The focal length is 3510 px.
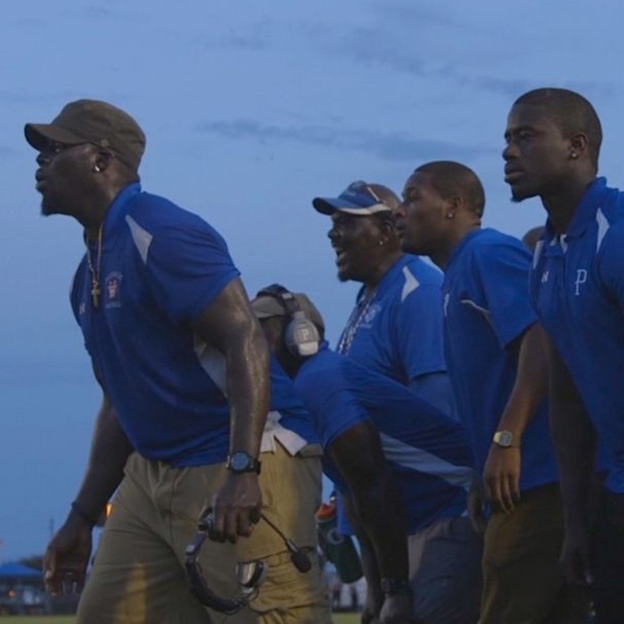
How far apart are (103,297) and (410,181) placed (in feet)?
10.3

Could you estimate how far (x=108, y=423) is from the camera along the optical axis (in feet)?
40.1

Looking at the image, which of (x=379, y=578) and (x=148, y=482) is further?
(x=379, y=578)

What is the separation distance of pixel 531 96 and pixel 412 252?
2.80m

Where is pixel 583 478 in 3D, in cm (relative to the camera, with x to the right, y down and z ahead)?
(84, 51, 1088)

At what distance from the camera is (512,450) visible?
38.6 ft

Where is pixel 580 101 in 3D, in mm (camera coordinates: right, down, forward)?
(846, -663, 11071)

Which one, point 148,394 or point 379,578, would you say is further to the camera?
point 379,578

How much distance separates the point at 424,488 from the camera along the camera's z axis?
45.0 ft

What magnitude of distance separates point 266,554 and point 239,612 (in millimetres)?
201

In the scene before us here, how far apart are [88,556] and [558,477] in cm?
167

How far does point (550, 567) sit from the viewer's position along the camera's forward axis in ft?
39.7

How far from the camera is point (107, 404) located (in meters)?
12.3

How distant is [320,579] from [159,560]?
0.54 m

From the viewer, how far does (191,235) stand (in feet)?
35.5

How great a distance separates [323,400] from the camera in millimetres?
12942

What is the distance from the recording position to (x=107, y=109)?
11587mm

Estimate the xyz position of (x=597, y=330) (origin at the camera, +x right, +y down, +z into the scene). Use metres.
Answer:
(0.82, 0.05, 10.03)

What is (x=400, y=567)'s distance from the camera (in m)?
13.1

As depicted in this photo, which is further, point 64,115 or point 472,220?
point 472,220

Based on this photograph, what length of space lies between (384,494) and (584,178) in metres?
2.59
